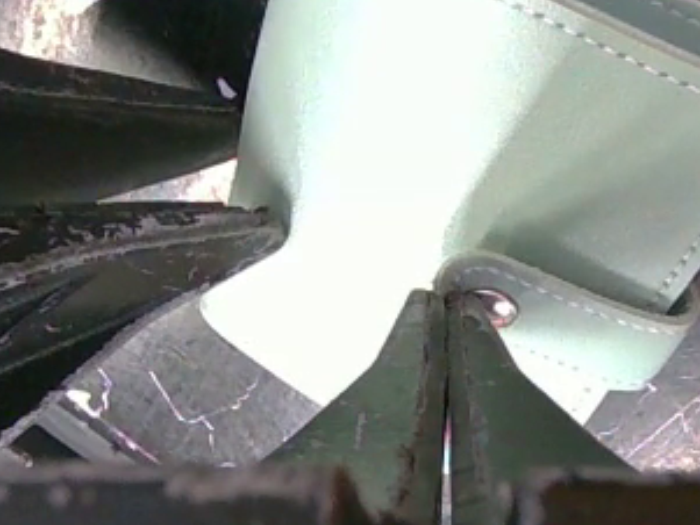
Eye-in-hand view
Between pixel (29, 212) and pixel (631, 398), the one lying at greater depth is pixel (631, 398).
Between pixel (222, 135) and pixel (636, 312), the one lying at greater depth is pixel (222, 135).
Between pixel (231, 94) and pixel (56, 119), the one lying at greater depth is pixel (231, 94).
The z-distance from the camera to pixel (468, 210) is 6 inches.
